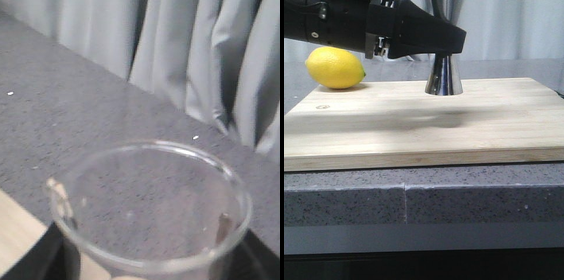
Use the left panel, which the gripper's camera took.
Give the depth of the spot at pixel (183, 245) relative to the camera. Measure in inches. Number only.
4.8
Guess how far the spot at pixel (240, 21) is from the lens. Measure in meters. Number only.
0.487
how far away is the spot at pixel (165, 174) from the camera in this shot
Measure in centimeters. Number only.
11.5
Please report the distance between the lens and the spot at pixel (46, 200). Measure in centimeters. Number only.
38.7
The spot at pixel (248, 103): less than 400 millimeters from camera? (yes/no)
no
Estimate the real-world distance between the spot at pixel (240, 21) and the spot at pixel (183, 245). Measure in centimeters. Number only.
42.3
